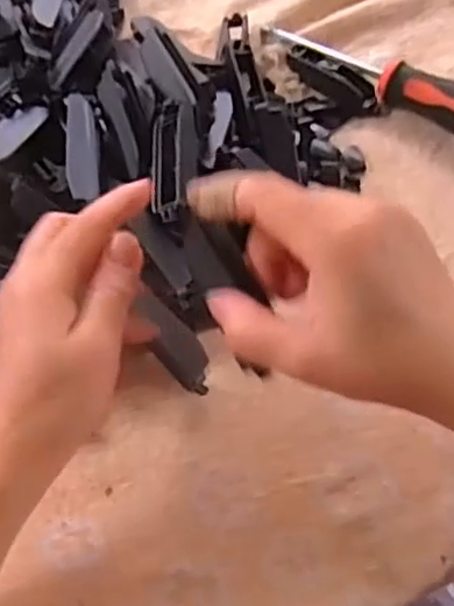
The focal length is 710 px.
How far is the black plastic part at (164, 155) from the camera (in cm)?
38.3
